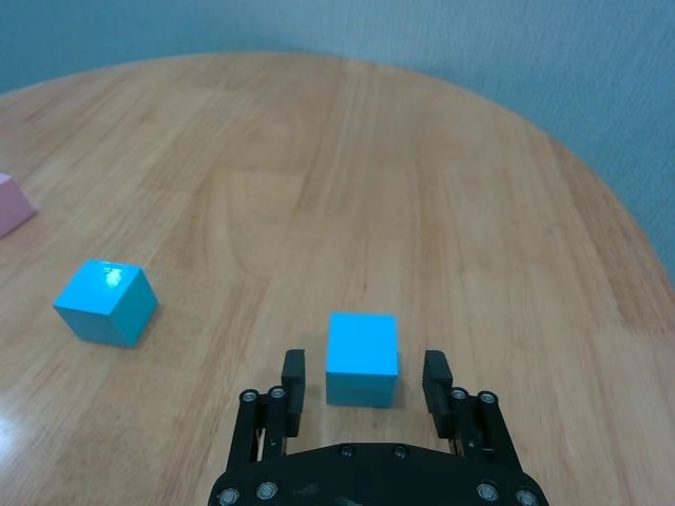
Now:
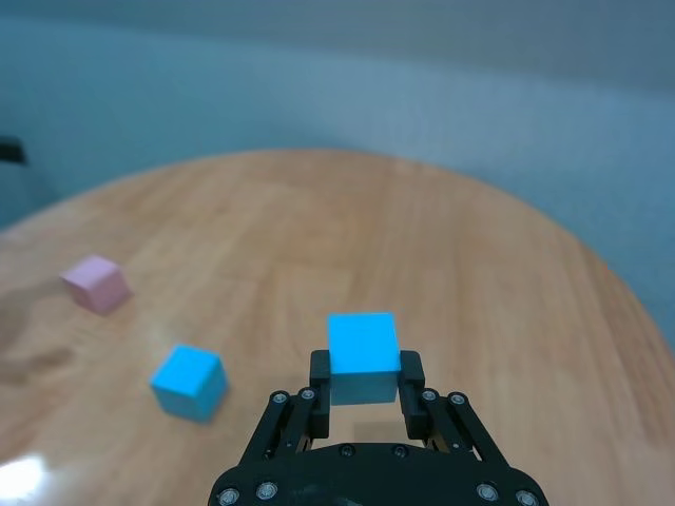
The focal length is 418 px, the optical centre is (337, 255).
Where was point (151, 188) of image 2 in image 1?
[59, 98]
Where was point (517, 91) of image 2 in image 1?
out of view
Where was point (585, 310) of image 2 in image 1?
[557, 203]
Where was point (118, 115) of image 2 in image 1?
[17, 23]
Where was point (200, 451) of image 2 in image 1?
[126, 378]
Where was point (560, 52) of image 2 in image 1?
out of view
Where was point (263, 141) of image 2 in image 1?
[195, 49]
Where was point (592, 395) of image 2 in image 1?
[567, 286]
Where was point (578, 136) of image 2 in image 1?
[547, 20]
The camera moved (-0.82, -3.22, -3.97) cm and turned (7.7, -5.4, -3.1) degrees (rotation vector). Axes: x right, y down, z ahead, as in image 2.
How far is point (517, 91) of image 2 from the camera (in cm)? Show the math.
Match in image 1: out of view, so can't triangulate
Depth ≈ 43.5 cm
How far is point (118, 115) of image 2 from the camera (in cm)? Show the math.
Match in image 1: (17, 23)
Lens distortion: small
Without the rotation = (17, 23) rotated by (-7.7, 5.4, 3.1) degrees = (102, 89)
Disparity in y = 89 − 115 = -26 px
Pixels from centre = 89 − 255 = -166 px
Depth = (focal length × move down − pixels from centre × move ahead) ÷ disparity = (418 × (-3.22) − (-166) × (-3.97)) ÷ (-26) = (-1345.96 − 659.02) ÷ (-26) = -2004.98 ÷ (-26) = 77.1 cm
